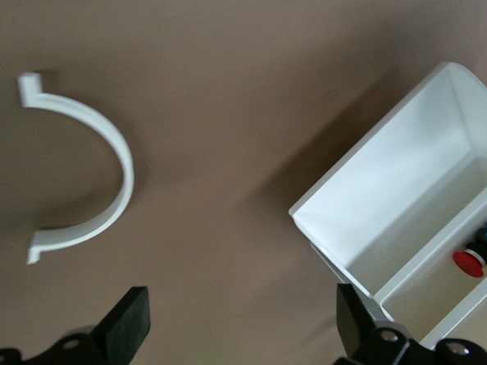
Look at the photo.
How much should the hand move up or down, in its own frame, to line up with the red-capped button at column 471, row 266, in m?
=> 0.072 m down
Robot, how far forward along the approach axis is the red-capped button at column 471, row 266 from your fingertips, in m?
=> ~0.215 m
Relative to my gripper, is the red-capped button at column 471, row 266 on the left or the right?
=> right
